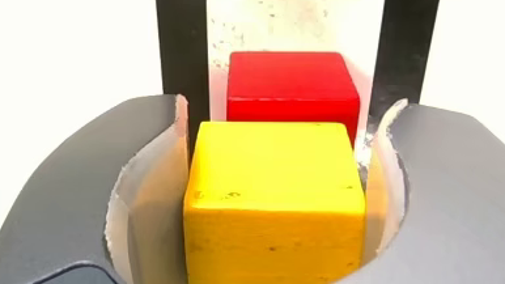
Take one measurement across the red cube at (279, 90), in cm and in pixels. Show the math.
Real size ≈ 3.9 cm
Endpoints: (228, 85), (358, 100)
Size in the image = √((358 - 228)² + (100 - 85)²) = 131 px
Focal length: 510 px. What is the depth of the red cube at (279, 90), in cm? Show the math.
Distance = focal length × real size / size in the image = 510 × 3.9 / 131 = 15.2 cm
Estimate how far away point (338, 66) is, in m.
0.174
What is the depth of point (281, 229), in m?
0.108
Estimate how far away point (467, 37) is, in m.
0.179
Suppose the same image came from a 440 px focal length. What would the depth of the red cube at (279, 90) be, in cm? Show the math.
Distance = focal length × real size / size in the image = 440 × 3.9 / 131 = 13.1 cm
